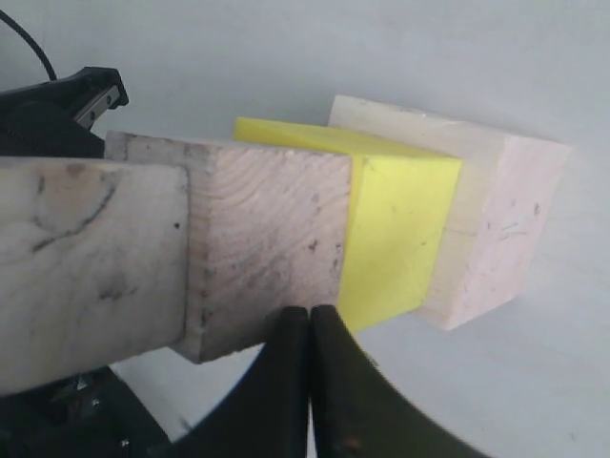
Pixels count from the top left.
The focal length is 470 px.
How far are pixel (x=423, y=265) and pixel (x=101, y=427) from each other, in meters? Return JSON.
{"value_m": 0.477}
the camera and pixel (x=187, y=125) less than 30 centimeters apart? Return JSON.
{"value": false}
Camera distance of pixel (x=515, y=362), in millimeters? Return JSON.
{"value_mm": 243}
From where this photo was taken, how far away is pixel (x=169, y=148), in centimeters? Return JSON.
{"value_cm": 10.5}
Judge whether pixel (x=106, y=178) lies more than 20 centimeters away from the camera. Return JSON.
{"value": false}
